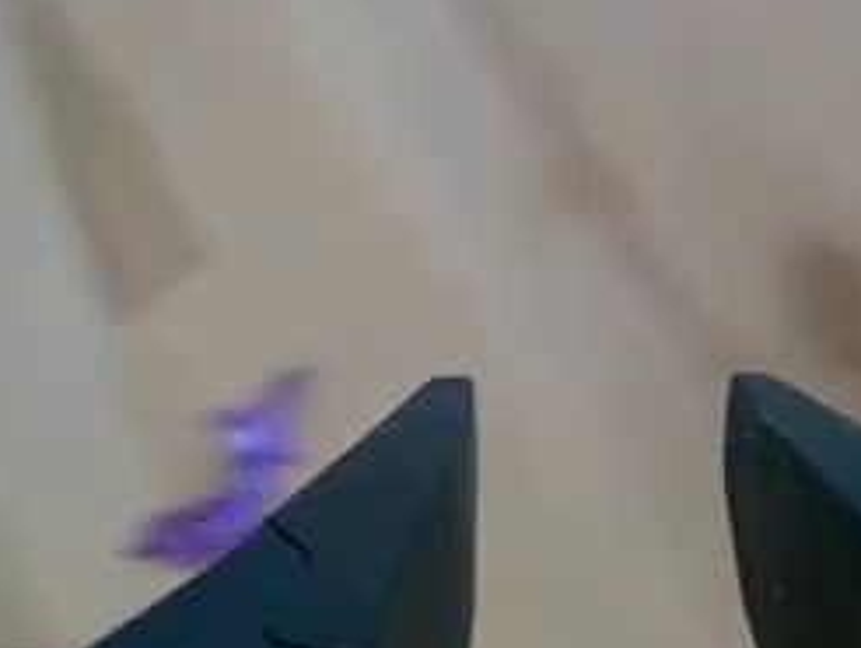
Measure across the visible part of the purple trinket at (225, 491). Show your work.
Real size ≈ 5.7 cm
Opposite edges: (178, 568), (302, 369)
Size in the image = √((302 − 178)² + (568 − 369)²) = 234 px
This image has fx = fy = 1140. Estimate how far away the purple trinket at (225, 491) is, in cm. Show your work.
Distance = focal length × real size / size in the image = 1140 × 5.7 / 234 = 27.8 cm
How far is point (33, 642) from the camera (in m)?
0.279
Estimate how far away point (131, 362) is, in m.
0.279
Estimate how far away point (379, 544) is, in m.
0.071
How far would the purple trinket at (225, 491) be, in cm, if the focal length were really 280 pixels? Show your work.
Distance = focal length × real size / size in the image = 280 × 5.7 / 234 = 6.8 cm
